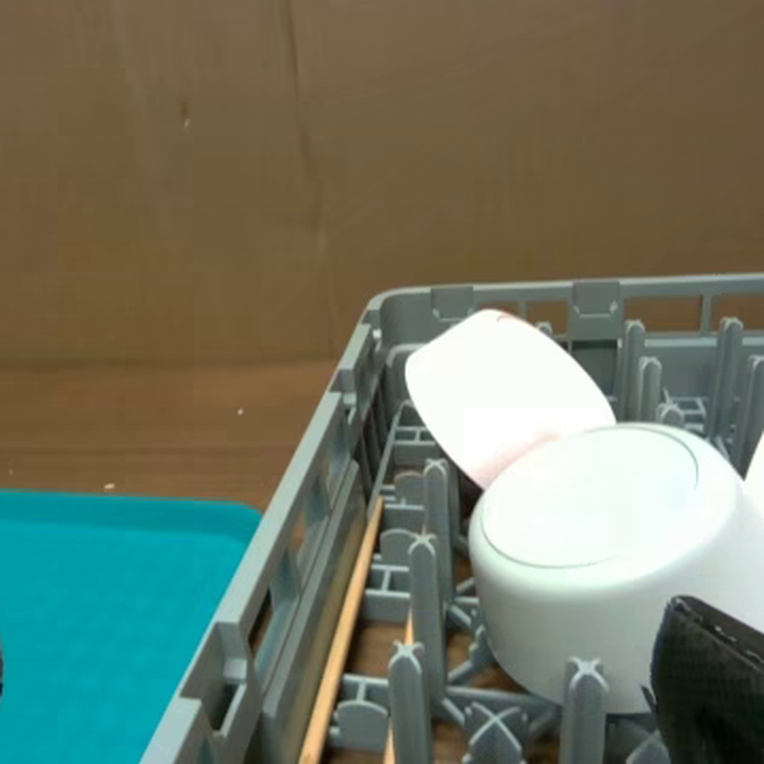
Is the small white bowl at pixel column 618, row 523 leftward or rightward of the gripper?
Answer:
Right
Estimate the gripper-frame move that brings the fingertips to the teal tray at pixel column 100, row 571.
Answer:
131 mm to the left, 197 mm down, 245 mm forward
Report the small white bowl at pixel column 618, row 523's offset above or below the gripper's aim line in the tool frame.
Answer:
65 mm down
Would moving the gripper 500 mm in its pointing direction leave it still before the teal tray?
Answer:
No
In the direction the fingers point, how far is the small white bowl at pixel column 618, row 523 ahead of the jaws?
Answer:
113 mm
